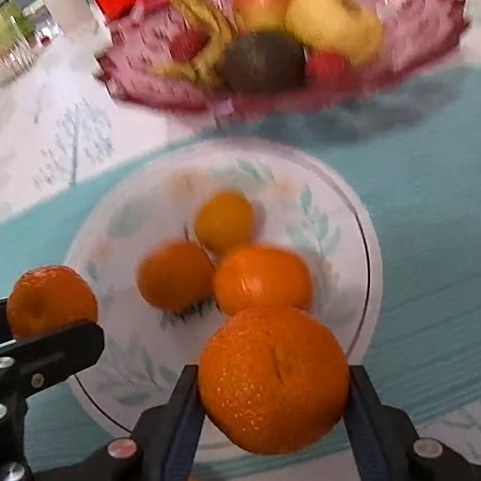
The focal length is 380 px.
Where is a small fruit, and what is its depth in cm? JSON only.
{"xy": [273, 370], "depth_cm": 10.1}
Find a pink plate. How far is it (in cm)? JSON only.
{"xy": [416, 8], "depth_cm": 23.5}
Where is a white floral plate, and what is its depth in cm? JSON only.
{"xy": [308, 212], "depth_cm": 22.1}
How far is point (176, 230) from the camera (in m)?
0.23
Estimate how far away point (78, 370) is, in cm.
12.8
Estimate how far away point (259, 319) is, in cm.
11.3
